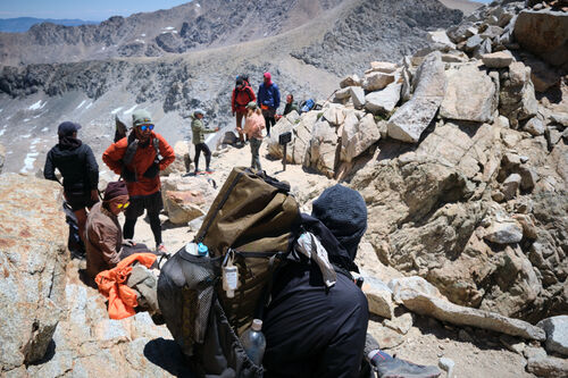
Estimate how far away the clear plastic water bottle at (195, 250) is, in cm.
176.2
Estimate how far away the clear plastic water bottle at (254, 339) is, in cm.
177.5
